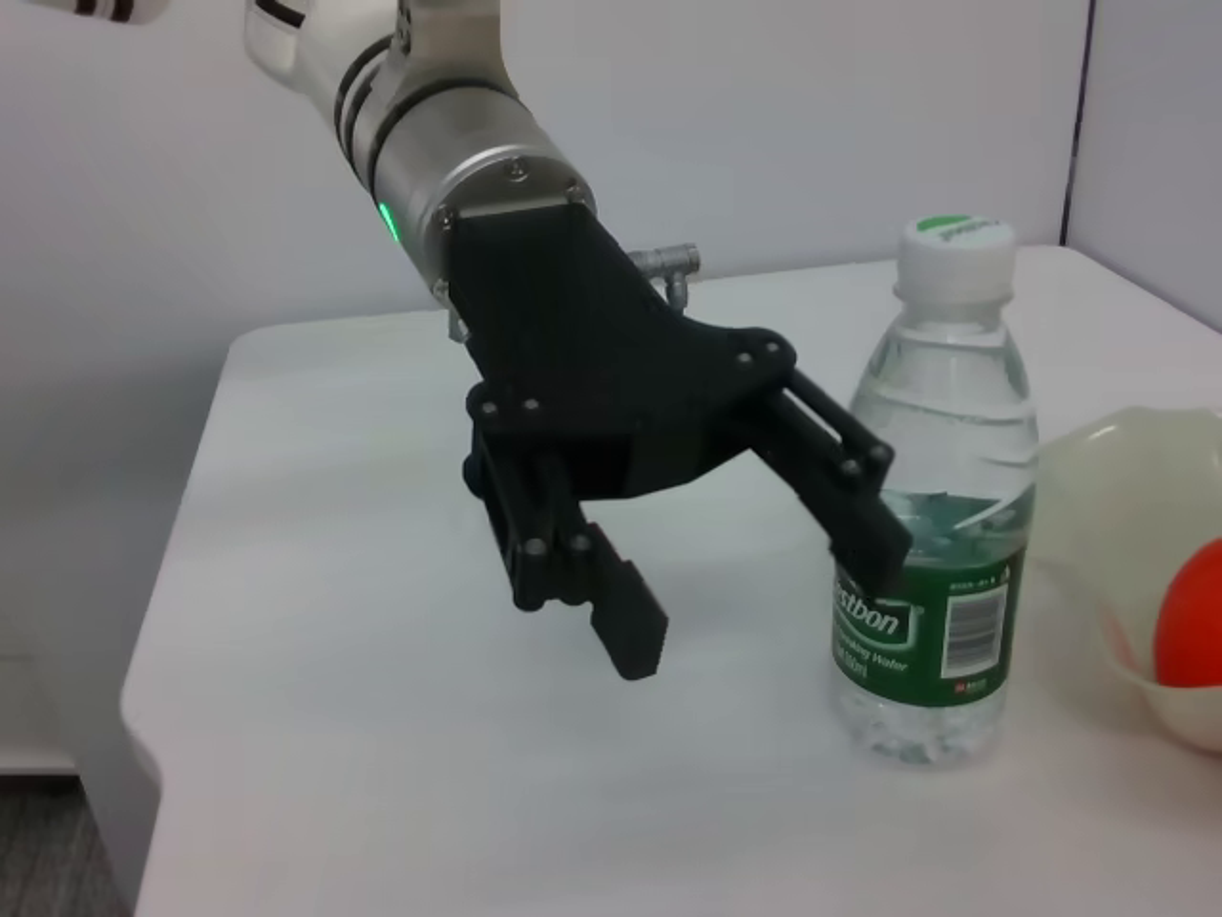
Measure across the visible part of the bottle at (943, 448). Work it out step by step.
True span ≈ 18.0 cm
Edges: (914, 763), (965, 217)
Span in pixels = sqrt((965 - 914)^2 + (763 - 217)^2) = 548 px
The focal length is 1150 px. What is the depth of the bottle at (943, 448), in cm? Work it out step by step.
Distance from the camera = focal length * true span / span in pixels = 1150 * 18.0 / 548 = 37.8 cm
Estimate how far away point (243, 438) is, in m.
0.64
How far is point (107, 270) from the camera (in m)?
0.77
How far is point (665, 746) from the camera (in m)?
0.41
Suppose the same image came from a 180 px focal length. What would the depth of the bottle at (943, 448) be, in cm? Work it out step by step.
Distance from the camera = focal length * true span / span in pixels = 180 * 18.0 / 548 = 5.9 cm
